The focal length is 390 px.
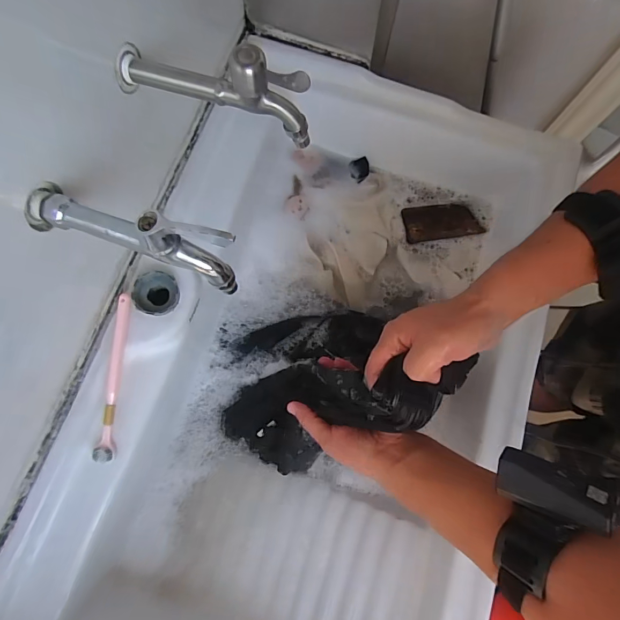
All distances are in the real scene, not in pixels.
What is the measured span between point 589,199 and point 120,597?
630mm

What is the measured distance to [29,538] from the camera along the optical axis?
1.333ft

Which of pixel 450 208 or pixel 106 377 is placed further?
pixel 450 208

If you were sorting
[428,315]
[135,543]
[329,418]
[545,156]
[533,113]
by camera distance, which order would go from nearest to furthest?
[428,315] < [329,418] < [135,543] < [545,156] < [533,113]

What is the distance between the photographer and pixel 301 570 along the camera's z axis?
1.599 feet

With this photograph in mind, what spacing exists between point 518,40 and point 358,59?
0.35 metres

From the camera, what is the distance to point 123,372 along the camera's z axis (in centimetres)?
44.4

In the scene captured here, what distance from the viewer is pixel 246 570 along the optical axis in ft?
1.61

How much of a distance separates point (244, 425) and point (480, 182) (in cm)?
52.0

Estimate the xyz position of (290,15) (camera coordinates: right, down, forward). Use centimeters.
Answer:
(-3.9, -58.1, 76.6)

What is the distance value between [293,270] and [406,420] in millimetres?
334

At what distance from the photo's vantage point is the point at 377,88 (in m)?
0.56

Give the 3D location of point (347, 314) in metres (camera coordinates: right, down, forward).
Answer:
(0.057, 0.006, 0.592)

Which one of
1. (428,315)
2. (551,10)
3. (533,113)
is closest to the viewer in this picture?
(428,315)

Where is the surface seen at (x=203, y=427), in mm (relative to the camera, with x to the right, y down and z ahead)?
(-153, 168, 555)

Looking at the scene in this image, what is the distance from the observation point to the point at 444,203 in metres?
0.64

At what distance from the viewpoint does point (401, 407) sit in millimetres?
329

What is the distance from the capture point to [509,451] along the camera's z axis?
0.29m

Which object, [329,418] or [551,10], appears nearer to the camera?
[329,418]

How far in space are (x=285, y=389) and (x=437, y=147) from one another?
42.9 centimetres

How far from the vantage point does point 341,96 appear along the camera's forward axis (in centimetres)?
57.9

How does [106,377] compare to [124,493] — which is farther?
[124,493]

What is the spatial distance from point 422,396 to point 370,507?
257 millimetres
